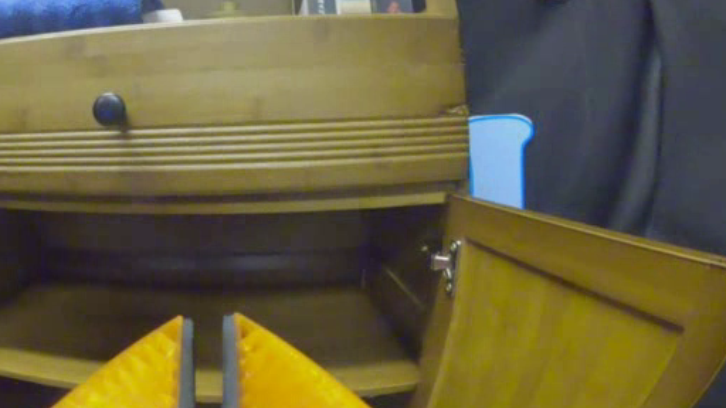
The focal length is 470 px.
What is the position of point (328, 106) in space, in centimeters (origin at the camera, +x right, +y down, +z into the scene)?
(-2.4, -7.9, 32.1)

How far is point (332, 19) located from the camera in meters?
0.312

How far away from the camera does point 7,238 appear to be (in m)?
0.496

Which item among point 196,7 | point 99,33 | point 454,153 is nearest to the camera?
point 99,33

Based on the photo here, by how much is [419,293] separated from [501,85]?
508 millimetres

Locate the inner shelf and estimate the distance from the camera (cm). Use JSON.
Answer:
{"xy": [85, 329], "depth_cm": 46.9}

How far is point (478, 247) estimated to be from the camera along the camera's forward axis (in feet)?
1.118

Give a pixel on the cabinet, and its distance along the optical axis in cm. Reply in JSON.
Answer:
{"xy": [166, 108], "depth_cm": 29.3}

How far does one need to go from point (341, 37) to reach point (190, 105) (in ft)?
0.411

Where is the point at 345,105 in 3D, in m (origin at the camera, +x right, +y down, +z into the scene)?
(-0.011, -0.080, 0.324)

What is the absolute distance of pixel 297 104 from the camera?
0.315m

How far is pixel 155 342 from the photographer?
12.3cm

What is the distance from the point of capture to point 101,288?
0.604m

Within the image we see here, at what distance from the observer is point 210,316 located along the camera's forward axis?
0.568 m

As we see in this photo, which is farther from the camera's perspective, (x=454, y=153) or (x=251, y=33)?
(x=454, y=153)

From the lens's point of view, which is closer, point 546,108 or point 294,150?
point 294,150

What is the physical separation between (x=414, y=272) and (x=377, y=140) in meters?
0.208

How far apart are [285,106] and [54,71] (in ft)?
0.590

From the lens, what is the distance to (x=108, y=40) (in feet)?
0.891
